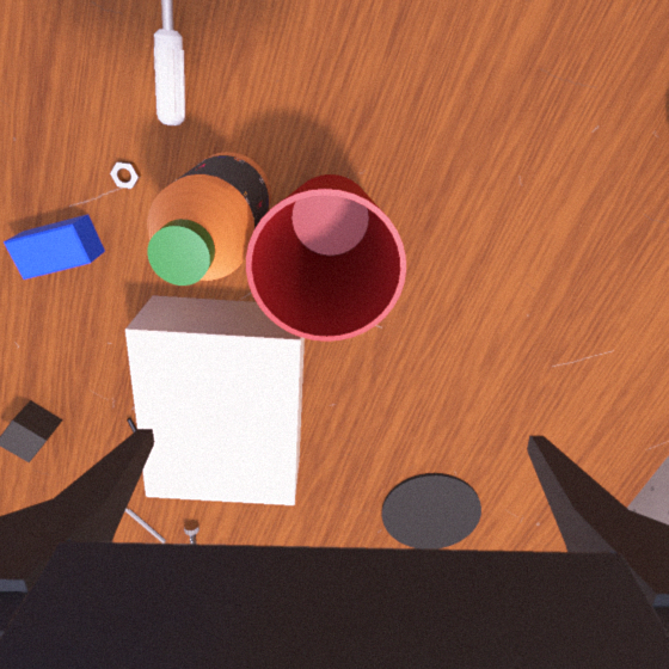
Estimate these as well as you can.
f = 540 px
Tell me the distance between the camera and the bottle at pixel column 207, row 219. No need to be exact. That's 275mm.
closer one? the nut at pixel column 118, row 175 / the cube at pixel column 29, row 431 The nut.
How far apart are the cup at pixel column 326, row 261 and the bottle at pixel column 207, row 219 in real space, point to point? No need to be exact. My estimate is 131mm.
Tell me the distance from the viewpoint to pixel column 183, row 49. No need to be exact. I'd estimate 345mm.
